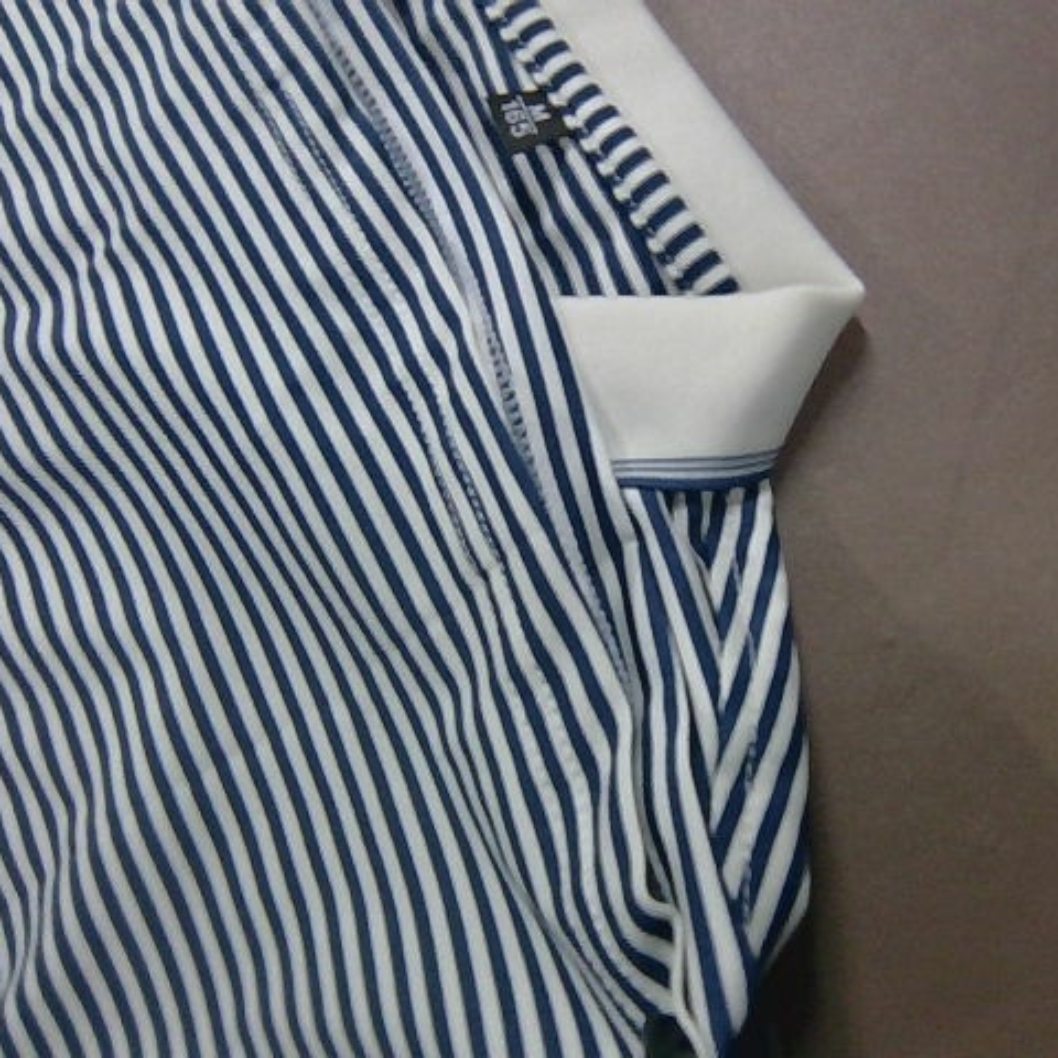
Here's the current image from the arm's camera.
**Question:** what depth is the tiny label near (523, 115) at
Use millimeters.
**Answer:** Maybe 220 mm.

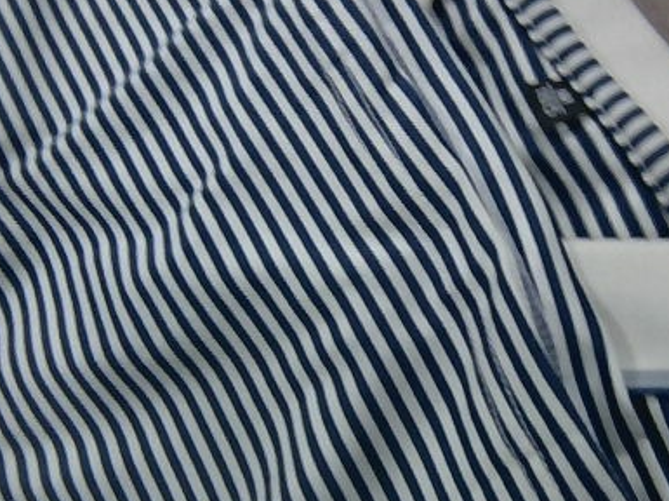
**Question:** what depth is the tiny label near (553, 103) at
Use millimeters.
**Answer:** Maybe 222 mm.

